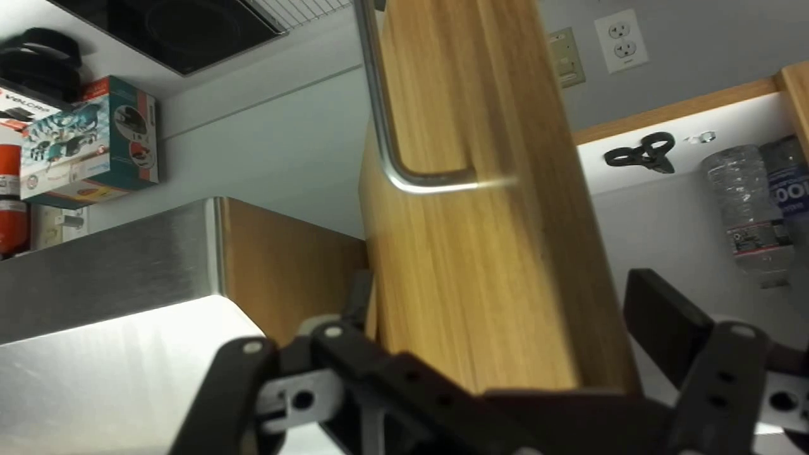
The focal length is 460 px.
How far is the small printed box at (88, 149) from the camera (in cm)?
100.5
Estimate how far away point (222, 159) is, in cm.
103.1
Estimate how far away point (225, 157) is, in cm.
102.9
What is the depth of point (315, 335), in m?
0.114
